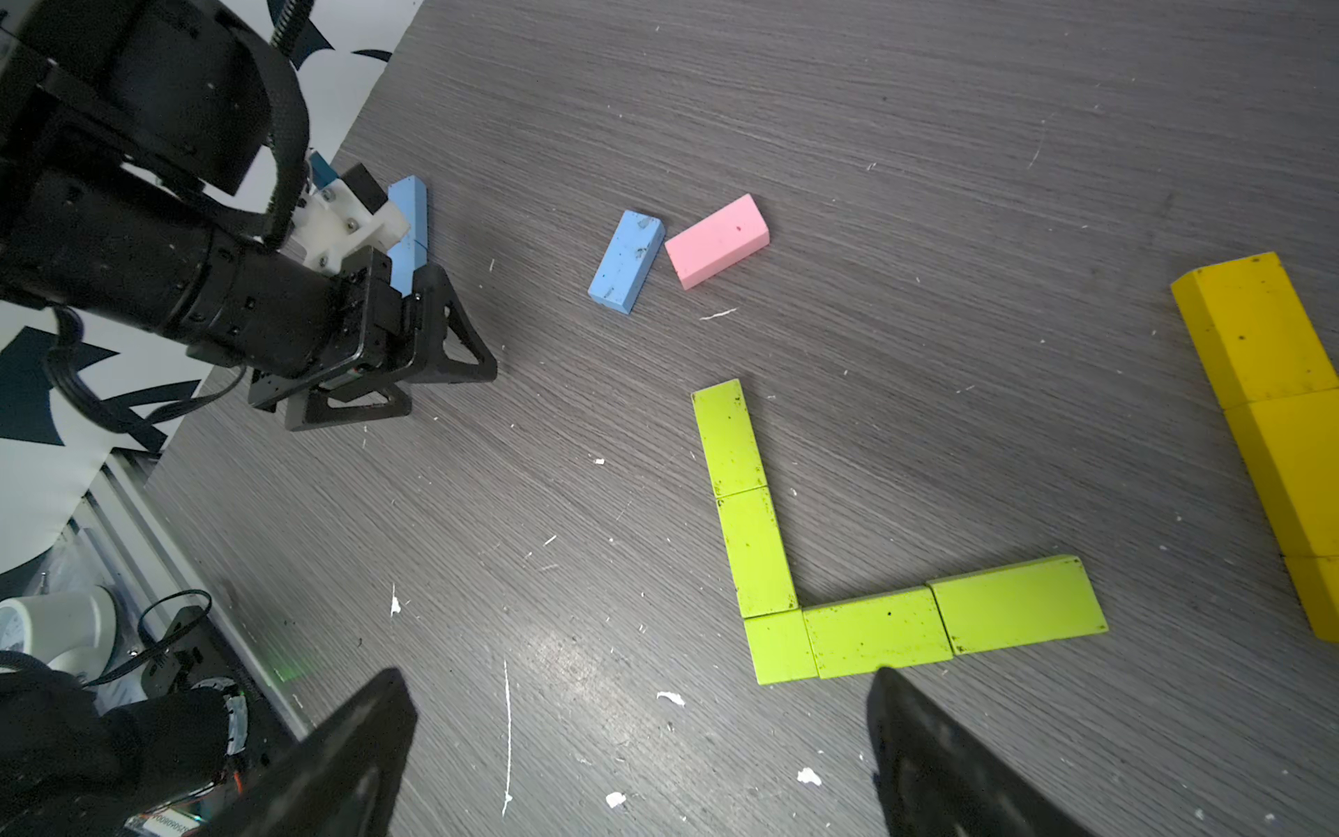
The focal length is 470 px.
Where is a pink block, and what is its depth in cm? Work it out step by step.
Position in the image: (732, 234)
Endpoints: (674, 266), (761, 217)
Apparent span = sqrt((761 - 674)^2 + (266 - 217)^2) = 100 px
Physical span: about 6.0 cm
Distance = focal length * physical span / apparent span = 470 * 6.0 / 100 = 28.2 cm
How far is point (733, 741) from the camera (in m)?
0.248
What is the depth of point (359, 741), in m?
0.077
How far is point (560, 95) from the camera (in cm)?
38.9
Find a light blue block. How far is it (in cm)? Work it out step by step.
Position in the image: (639, 234)
Endpoints: (607, 306), (647, 216)
Apparent span = sqrt((647 - 607)^2 + (306 - 216)^2) = 98 px
Physical span: about 6.3 cm
Distance = focal length * physical span / apparent span = 470 * 6.3 / 98 = 30.2 cm
